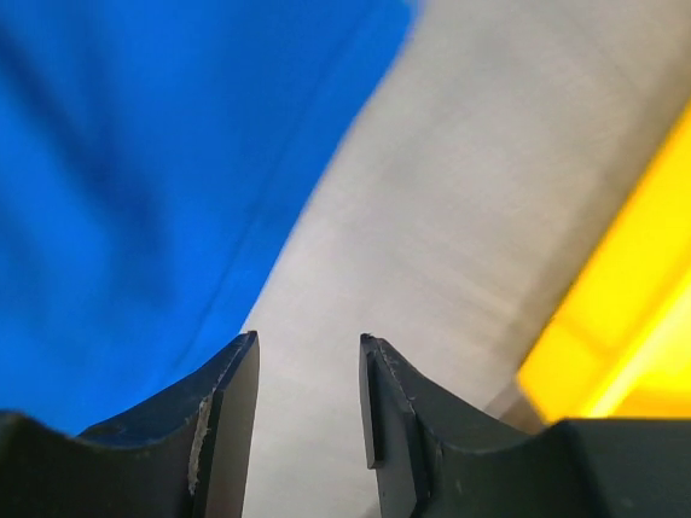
1. I need to line up with the yellow bin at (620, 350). How far sideways (cm)? Leave out the unit. Use signs: + is right.
13.9
2. which way to nudge the arm for the blue cloth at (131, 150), left or right
left
3. With 10 cm more along my pointing direction, would I still be short of the blue cloth? True or false?
false
4. Report the depth value at the yellow bin. In cm, please. Leave out the unit.
21.3
